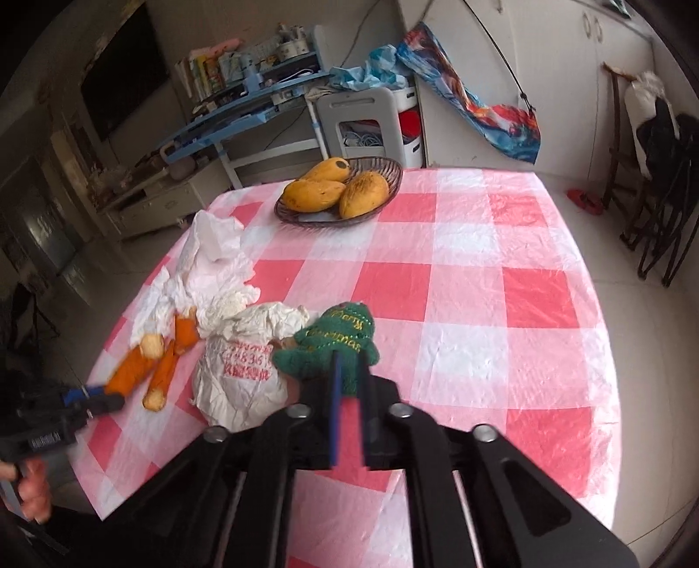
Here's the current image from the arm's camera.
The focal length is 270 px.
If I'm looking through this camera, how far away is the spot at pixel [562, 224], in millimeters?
195 millimeters

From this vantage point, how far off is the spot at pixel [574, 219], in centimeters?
78.6 centimeters

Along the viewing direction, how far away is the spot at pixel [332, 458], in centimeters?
6.6 centimeters

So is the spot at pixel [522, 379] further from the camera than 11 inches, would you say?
nope

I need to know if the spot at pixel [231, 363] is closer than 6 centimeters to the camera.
nope

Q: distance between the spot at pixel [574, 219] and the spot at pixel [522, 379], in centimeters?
111.4 centimeters

